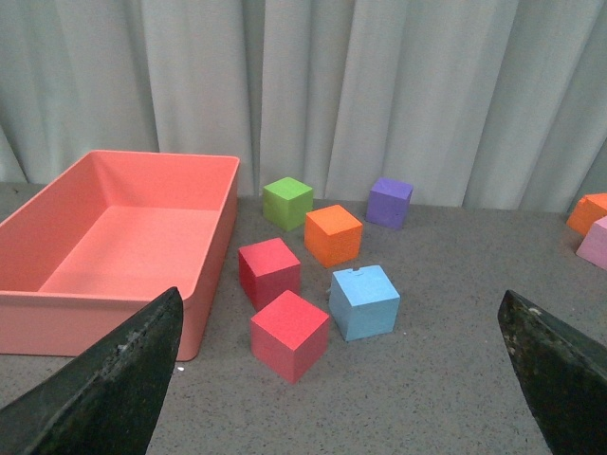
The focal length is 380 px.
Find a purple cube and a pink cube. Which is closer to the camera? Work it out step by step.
Purple cube: at (391, 194), depth ≈ 62.4 cm
Pink cube: at (289, 331), depth ≈ 37.7 cm
Depths: 37.7 < 62.4
Closer to the camera: pink cube
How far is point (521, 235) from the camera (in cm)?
66.0
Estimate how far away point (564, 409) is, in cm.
7.8
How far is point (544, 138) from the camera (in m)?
0.644
